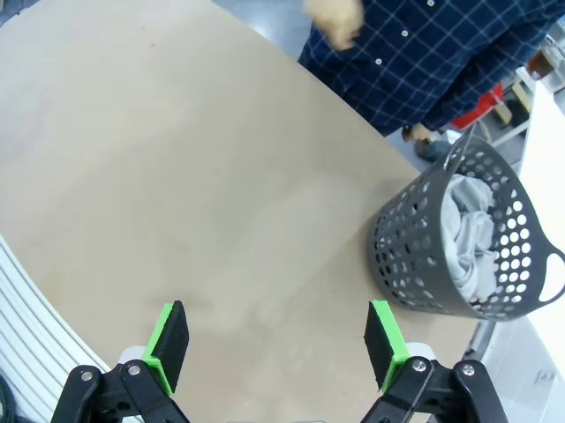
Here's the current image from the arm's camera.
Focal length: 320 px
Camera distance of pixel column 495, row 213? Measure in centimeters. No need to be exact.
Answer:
I'd estimate 44 cm.
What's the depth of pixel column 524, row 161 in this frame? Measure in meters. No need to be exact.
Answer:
Approximately 0.76 m.
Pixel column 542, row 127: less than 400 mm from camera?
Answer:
Nope
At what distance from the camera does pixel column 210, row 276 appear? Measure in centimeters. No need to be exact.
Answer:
Looks like 42 cm.
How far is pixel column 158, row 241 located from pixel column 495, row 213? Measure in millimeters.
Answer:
It comes to 510 mm.
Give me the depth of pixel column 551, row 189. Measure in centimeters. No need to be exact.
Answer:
Around 78 cm.
